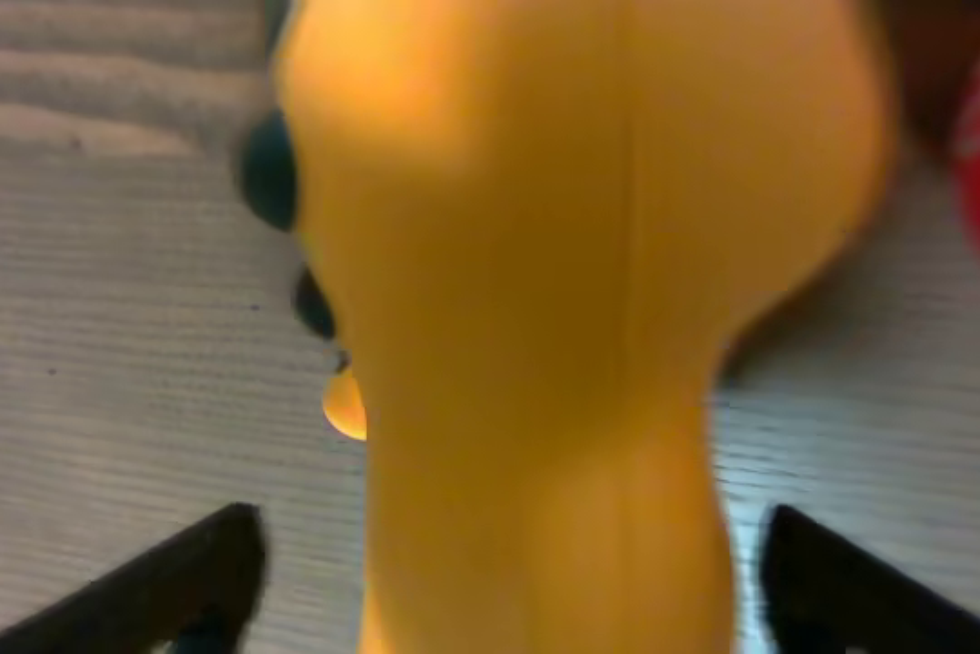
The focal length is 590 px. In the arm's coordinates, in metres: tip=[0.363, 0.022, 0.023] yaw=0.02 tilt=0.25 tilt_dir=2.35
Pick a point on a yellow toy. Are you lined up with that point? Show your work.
Yellow toy: at (543, 284)
Going straight down, the gripper lands at: (497, 537)
Error right in the picture ≈ 0.010 m
Error up in the picture ≈ 0.047 m
Picture right, in the arm's axes = (cos(yaw), sin(yaw)) = (cos(0.02), sin(0.02)) = (1.000, 0.020)
Picture up, in the arm's axes = (-sin(yaw), cos(yaw)) = (-0.020, 1.000)
Move = error right × picture right + error up × picture up = 0.010 × (1.000, 0.020) + 0.047 × (-0.020, 1.000) = (0.009, 0.047) m
New position = tip + move = (0.363, 0.022) + (0.009, 0.047) = (0.372, 0.069) m
Length of the move = √(0.009² + 0.047²) = 0.048 m
Lined up (within 0.02 m)? 0.048 ≥ 0.02, so no
